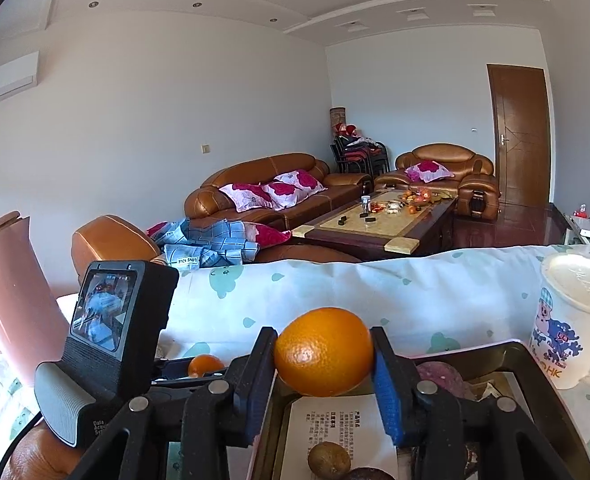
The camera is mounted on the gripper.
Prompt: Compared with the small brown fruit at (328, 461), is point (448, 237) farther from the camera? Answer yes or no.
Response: Yes.

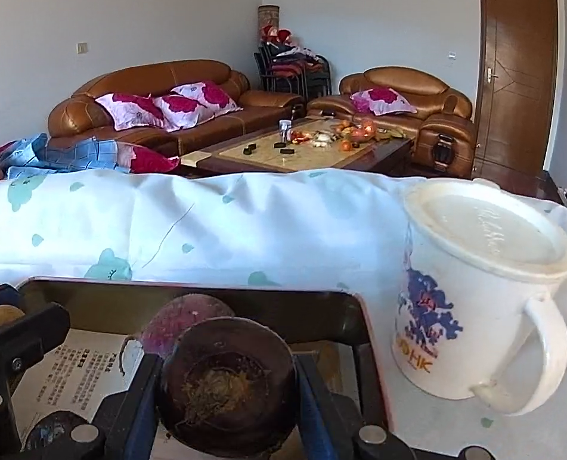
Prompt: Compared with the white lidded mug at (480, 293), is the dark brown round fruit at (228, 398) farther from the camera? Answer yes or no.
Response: No.

